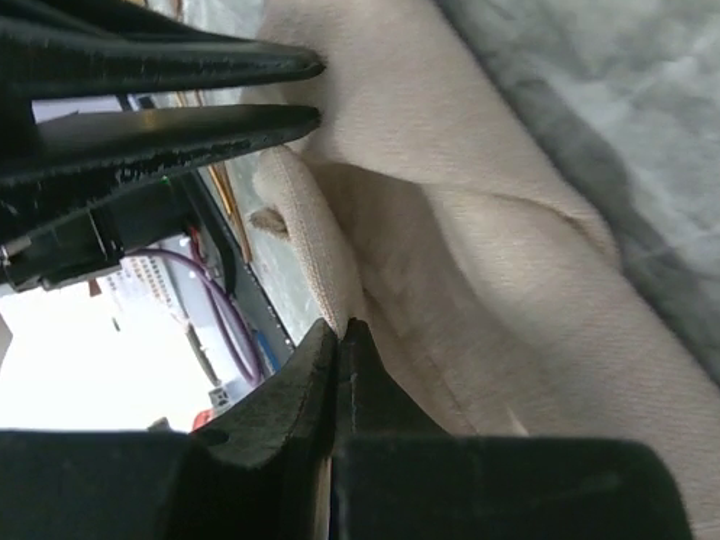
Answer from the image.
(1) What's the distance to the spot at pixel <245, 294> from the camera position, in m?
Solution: 0.423 m.
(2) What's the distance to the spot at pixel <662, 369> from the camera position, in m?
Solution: 0.091 m.
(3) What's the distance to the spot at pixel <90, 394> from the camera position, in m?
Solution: 2.250 m.
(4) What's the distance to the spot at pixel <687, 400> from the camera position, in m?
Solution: 0.089 m.
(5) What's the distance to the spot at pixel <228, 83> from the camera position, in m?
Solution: 0.113 m.
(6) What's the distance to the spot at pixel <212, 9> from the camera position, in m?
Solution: 0.255 m.
